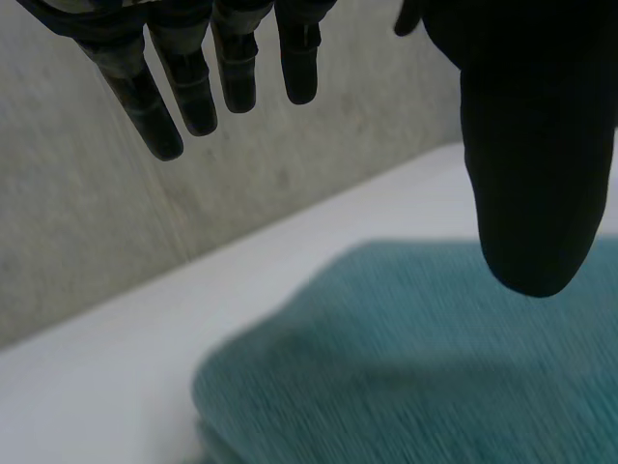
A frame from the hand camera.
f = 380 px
the spot at <182, 291> depth: 51.7 cm
sensor-to-spot at <86, 155> distance: 51.3 cm
viewer distance to the spot at <225, 224>: 63.3 cm
distance camera to the spot at <74, 341>: 46.0 cm
camera-to-spot at <397, 72> distance: 79.9 cm
camera range to the spot at <186, 184>: 59.1 cm
the spot at <104, 88> distance from viewpoint: 51.5 cm
